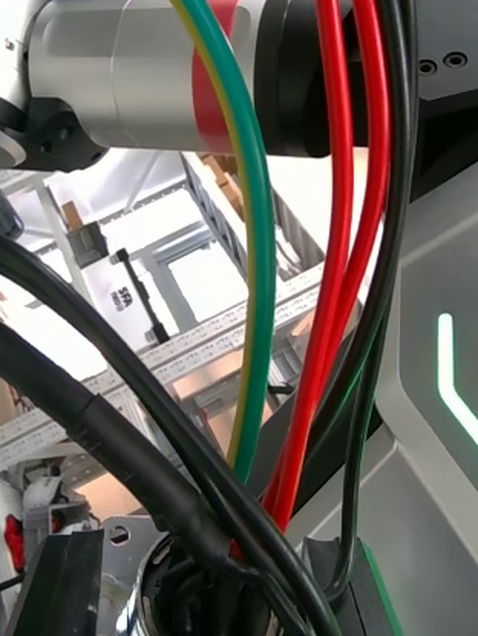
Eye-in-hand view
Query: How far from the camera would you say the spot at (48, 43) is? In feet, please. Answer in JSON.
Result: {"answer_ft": 1.1}
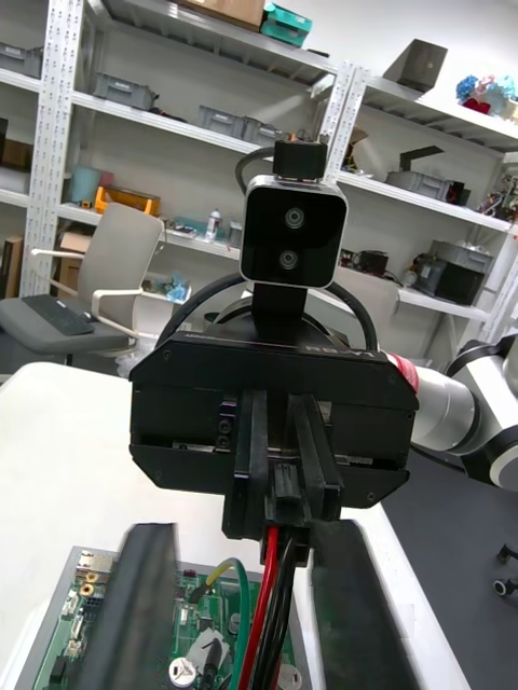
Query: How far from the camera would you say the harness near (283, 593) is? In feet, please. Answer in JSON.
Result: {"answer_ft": 0.3}
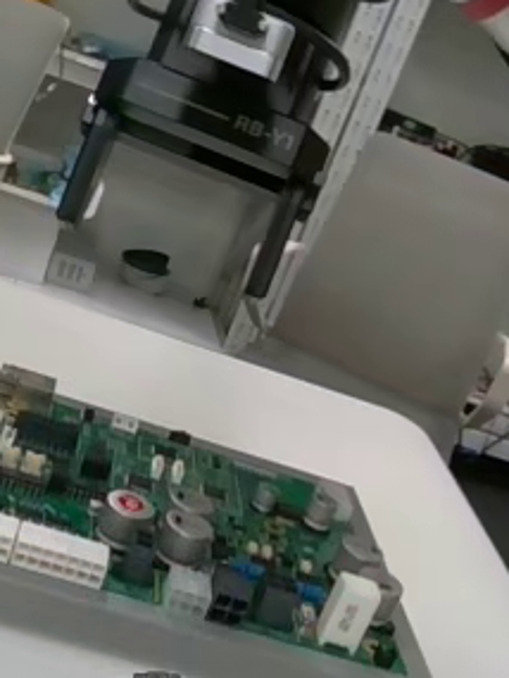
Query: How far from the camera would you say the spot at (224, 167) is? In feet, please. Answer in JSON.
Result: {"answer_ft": 1.5}
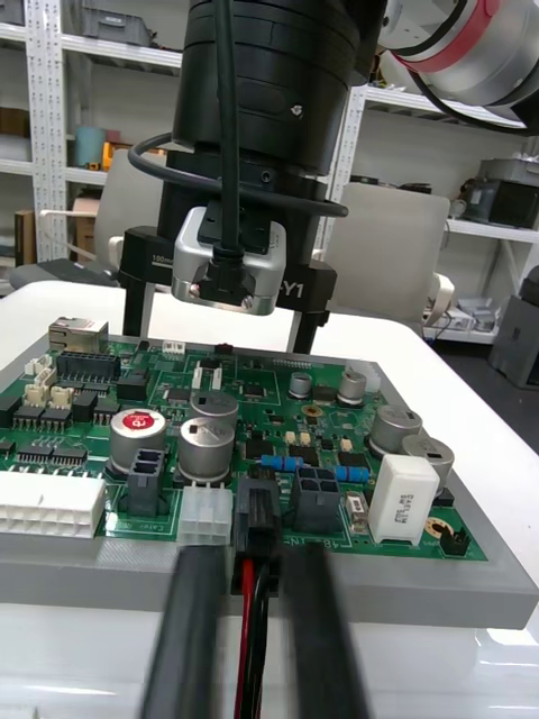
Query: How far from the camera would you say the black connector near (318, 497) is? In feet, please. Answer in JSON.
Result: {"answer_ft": 0.4}
